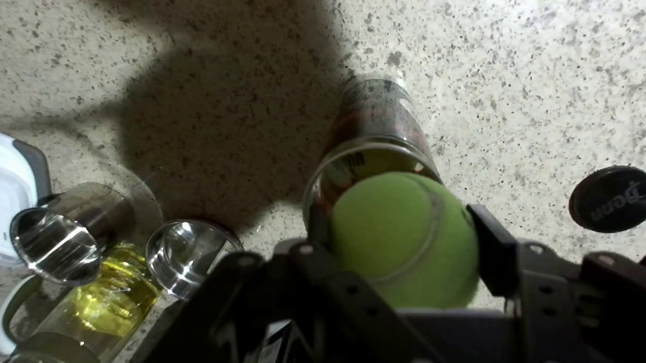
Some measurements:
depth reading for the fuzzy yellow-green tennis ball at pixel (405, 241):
14 cm.
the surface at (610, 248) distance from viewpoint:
42 cm.
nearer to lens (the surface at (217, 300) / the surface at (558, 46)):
The surface at (217, 300).
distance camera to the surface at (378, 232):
15 cm.
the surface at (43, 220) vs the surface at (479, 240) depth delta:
28 cm.
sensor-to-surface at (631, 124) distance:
36 cm.
